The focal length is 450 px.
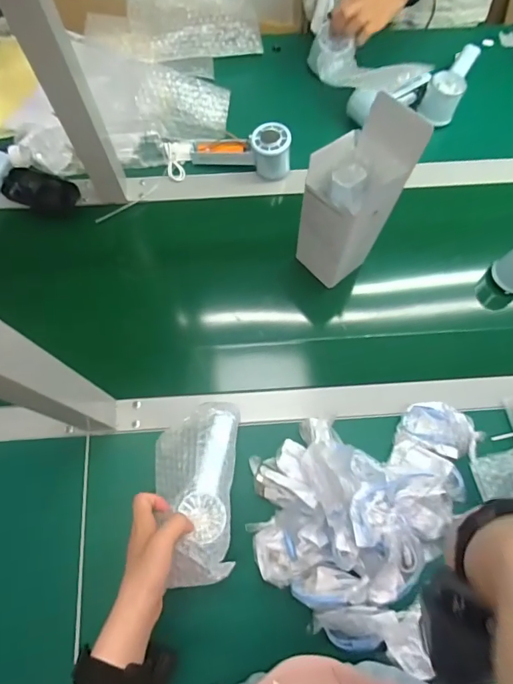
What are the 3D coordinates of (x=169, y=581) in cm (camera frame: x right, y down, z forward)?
(-8.5, 23.3, 43.7)

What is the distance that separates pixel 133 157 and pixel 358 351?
1006 mm

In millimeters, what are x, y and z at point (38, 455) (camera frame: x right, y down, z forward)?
(-426, 221, 873)

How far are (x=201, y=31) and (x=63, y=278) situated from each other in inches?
20.39

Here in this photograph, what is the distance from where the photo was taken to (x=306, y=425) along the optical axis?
56.0cm

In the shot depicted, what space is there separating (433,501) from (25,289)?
2.683 feet

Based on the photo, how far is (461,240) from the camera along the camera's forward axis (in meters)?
1.145

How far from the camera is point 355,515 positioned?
1.612 ft

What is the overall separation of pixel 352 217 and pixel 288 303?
20.39 inches

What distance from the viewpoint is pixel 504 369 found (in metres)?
1.079

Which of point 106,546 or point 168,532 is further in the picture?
point 106,546

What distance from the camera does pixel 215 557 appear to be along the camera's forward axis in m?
0.438

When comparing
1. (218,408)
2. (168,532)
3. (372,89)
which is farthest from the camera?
(372,89)

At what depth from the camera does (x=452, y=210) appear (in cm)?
112.6

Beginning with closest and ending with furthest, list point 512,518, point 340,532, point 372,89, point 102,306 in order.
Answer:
1. point 512,518
2. point 340,532
3. point 372,89
4. point 102,306

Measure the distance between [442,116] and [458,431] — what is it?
49.4 centimetres

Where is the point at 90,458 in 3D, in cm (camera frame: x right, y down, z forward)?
(-20.9, 14.7, 56.3)

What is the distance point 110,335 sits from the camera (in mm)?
987

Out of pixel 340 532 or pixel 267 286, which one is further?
pixel 267 286

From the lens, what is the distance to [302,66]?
759 millimetres

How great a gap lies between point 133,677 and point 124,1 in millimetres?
919

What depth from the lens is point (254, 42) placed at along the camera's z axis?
0.743m
